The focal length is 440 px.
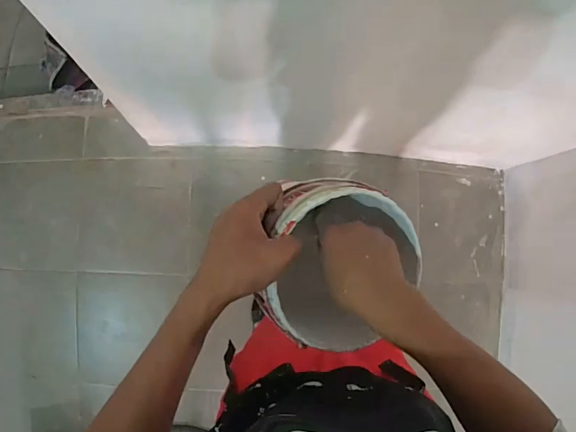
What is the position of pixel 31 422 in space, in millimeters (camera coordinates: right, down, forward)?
(-910, 711, 1235)

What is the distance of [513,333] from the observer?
1357mm

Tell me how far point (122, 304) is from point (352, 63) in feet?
3.44

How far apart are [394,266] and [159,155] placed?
1172 millimetres

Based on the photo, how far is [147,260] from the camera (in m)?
1.39

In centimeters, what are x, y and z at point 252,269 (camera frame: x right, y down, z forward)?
(-3.2, 4.8, 39.5)

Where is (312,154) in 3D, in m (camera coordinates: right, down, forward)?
(0.085, -0.213, 1.505)

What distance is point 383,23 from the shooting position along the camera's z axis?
2.003 feet

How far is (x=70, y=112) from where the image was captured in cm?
135.8

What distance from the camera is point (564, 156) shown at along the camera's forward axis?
1175 millimetres

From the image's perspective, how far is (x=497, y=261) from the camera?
4.938 ft

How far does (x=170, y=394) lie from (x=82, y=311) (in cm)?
113.8

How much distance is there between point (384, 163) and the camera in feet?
4.82

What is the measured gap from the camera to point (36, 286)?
4.332 feet

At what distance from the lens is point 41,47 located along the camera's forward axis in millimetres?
1371
